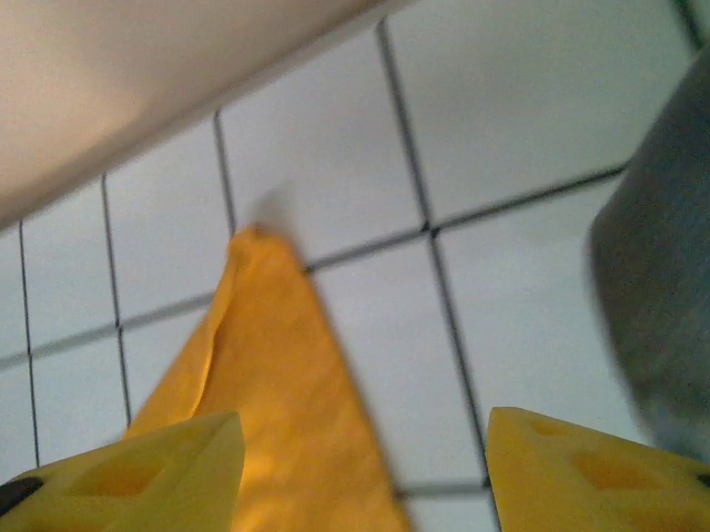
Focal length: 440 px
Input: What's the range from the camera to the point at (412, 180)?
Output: 0.183 metres
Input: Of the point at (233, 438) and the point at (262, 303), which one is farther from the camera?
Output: the point at (262, 303)
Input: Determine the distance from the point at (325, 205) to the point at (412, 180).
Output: 0.042 metres
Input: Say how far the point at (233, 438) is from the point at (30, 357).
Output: 0.302 metres
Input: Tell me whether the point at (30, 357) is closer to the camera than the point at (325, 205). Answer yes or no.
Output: no
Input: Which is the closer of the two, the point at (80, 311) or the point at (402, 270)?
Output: the point at (402, 270)
